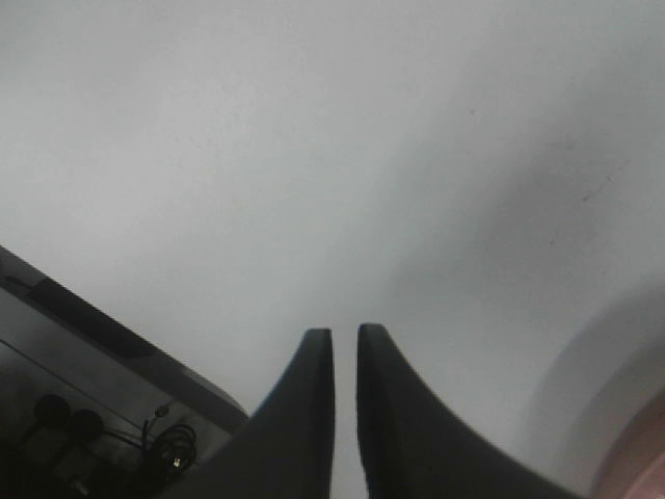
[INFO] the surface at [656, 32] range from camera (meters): 0.198
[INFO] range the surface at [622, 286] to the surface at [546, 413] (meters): 0.064
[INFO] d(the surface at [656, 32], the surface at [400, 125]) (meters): 0.101
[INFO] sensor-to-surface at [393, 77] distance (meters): 0.204
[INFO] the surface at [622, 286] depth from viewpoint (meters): 0.218
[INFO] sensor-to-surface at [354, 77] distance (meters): 0.205
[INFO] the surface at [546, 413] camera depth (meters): 0.230
